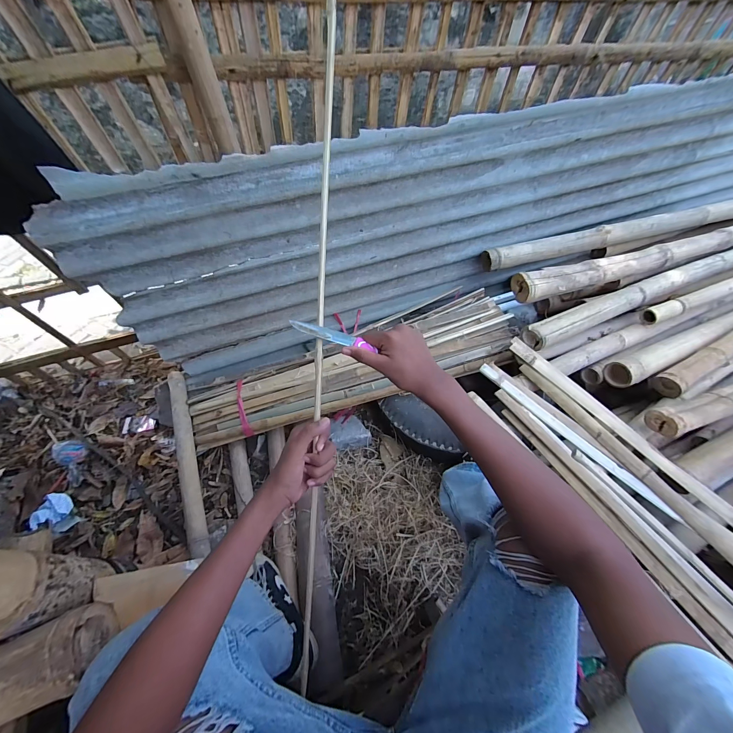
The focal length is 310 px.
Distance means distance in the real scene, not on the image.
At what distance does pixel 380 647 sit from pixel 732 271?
154.1 cm

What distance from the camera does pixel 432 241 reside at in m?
0.964

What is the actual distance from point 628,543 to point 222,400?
1.031 metres

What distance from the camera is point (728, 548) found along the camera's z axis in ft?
1.982

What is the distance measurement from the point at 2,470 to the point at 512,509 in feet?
4.362

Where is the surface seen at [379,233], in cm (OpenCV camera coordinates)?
(3.6, -37.8, 87.8)

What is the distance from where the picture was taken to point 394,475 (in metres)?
0.908

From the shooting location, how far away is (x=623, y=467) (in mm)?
676

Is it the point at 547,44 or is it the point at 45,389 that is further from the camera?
the point at 45,389

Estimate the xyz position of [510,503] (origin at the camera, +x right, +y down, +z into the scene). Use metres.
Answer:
(0.172, 0.164, 0.370)

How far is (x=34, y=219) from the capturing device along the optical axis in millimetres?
624

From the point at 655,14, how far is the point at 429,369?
1281 millimetres

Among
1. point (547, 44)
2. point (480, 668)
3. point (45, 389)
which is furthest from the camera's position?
point (45, 389)

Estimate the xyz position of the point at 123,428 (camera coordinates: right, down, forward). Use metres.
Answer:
(-0.801, 0.204, 1.019)

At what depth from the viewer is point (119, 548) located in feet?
2.703

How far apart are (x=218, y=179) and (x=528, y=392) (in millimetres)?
864

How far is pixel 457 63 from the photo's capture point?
0.803m

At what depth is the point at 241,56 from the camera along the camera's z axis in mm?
683

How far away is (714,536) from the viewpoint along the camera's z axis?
611 millimetres

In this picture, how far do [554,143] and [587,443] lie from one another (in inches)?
31.71

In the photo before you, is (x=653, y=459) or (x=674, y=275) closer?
(x=653, y=459)

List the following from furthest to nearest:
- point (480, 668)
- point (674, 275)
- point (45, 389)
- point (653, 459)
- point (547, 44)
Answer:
point (45, 389), point (674, 275), point (547, 44), point (653, 459), point (480, 668)

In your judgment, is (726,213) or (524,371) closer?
(524,371)
